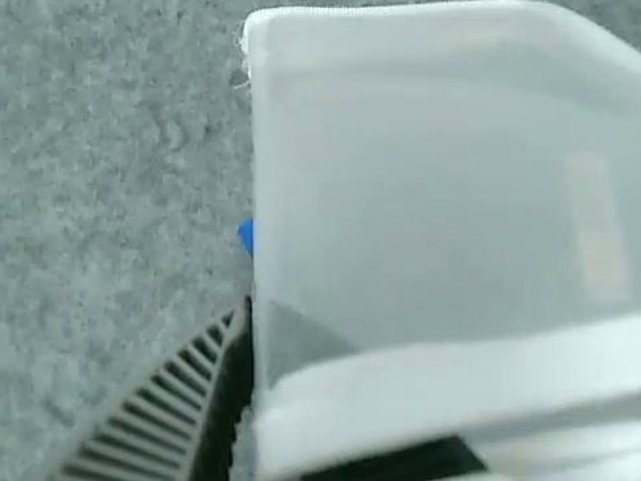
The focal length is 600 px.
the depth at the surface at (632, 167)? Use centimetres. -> Estimated at 19.4 centimetres.
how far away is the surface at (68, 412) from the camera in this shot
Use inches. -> Looks like 7.7 inches.
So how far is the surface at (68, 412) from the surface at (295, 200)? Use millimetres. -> Estimated: 103 millimetres.
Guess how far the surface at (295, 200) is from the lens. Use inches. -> That's 7.1 inches.
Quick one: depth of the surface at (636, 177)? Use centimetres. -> It's 19.3 centimetres away.
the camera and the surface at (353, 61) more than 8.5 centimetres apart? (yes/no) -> yes
